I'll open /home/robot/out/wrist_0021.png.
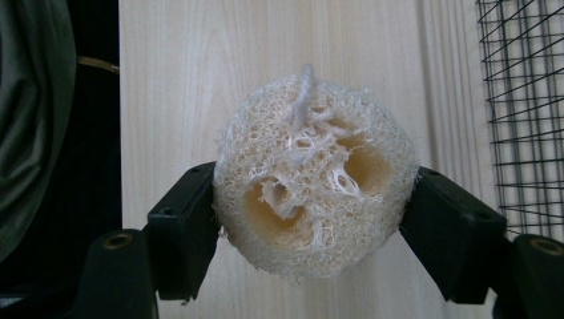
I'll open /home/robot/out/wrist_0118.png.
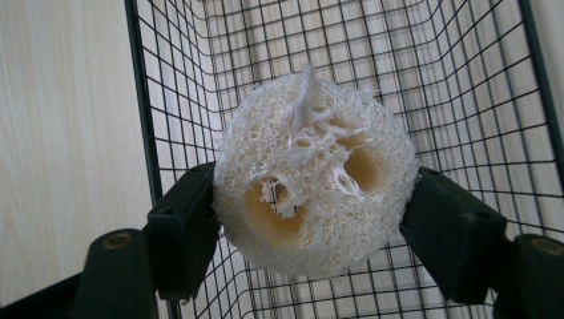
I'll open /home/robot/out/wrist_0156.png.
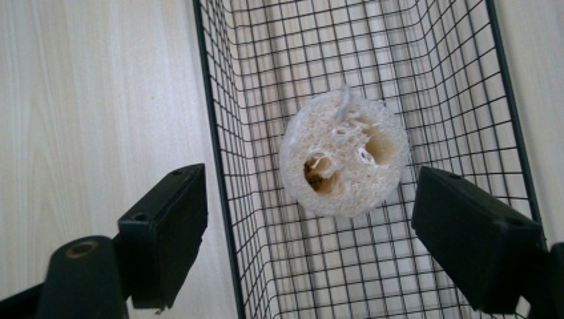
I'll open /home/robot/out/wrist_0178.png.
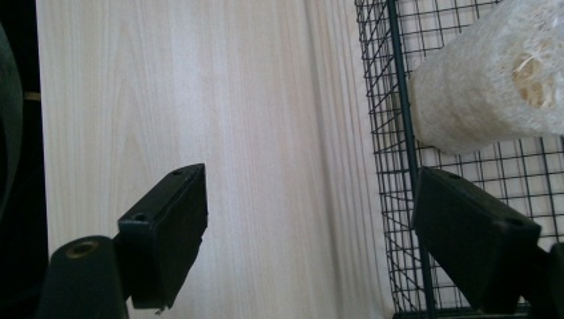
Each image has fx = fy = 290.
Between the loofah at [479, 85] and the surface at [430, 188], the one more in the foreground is the surface at [430, 188].
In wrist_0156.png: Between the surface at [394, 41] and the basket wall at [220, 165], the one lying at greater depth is the surface at [394, 41].
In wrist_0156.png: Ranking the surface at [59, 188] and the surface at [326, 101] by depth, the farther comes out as the surface at [59, 188].
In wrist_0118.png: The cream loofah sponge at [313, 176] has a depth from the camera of 7.8cm.
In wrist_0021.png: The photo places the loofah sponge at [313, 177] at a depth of 7.8cm.
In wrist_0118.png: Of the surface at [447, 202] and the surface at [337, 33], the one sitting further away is the surface at [337, 33].
